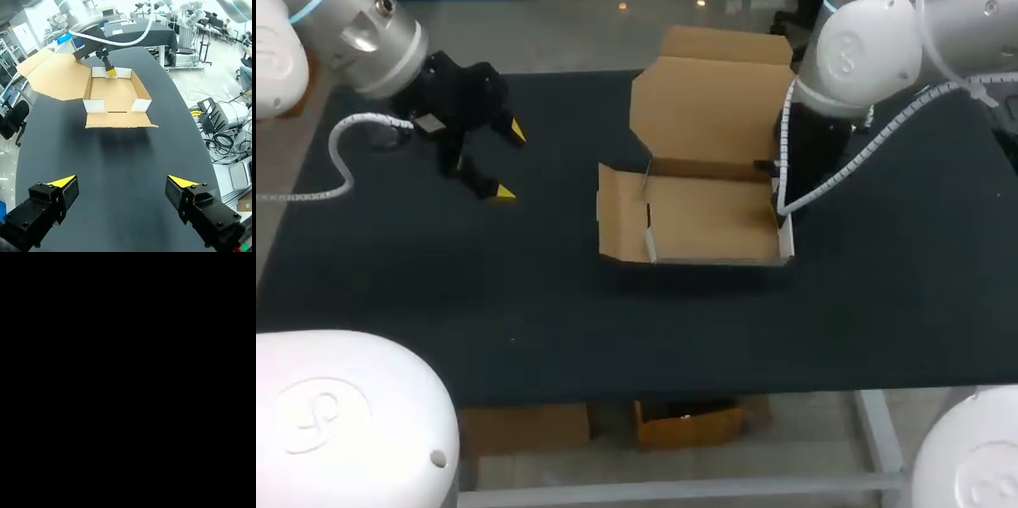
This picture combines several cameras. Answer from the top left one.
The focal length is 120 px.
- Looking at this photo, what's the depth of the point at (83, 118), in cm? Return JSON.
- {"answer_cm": 42.0}
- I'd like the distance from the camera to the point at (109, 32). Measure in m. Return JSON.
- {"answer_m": 1.043}
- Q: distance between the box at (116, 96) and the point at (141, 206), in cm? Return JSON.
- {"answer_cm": 29.5}
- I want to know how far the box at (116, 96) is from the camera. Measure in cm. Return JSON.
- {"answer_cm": 33.7}
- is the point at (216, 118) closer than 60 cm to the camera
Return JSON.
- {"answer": false}
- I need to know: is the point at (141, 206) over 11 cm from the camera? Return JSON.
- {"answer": true}
